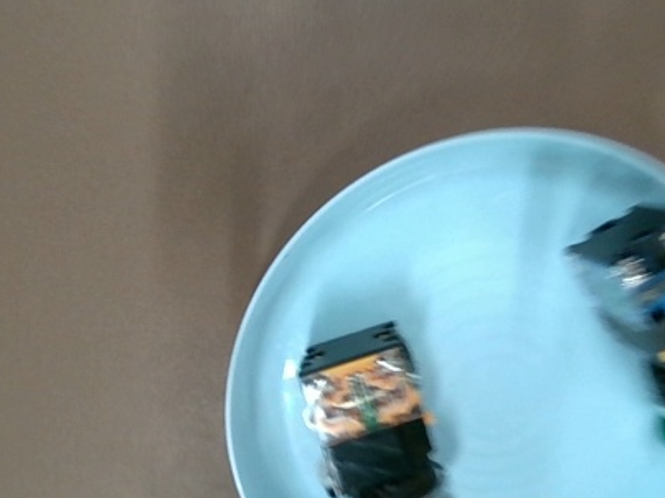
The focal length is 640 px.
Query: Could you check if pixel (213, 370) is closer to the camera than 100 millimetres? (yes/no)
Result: No
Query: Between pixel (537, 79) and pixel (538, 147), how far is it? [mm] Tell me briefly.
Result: Roughly 26 millimetres.
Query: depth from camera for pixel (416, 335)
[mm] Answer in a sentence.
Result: Pixel (416, 335) sits about 218 millimetres away.
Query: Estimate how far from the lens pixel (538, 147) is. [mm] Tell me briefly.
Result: About 195 millimetres from the camera.
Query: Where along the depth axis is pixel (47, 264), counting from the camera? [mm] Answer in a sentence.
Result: It's about 217 millimetres away.
